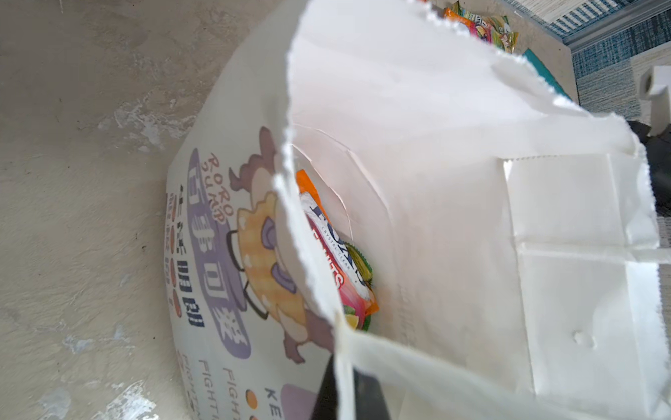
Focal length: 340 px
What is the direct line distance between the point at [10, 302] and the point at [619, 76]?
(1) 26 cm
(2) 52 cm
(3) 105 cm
(3) 105 cm
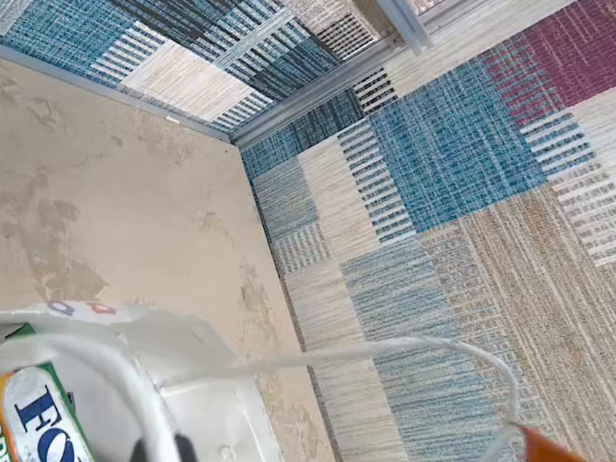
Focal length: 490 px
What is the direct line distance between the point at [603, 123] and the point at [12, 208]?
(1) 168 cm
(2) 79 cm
(2) 79 cm
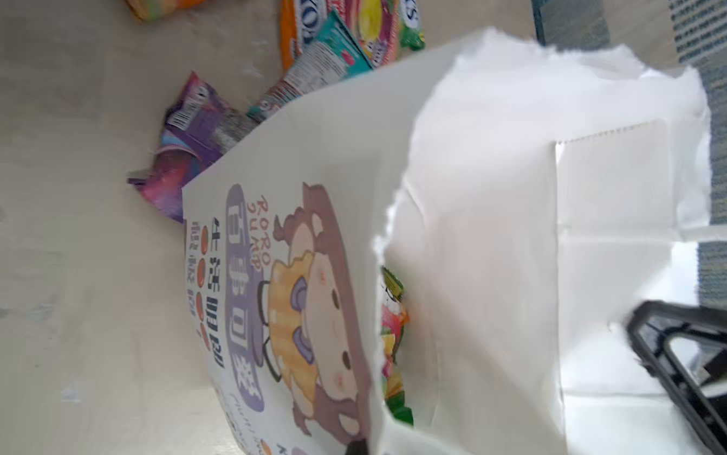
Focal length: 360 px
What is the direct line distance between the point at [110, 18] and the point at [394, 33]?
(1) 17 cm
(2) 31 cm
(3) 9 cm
(2) 31 cm
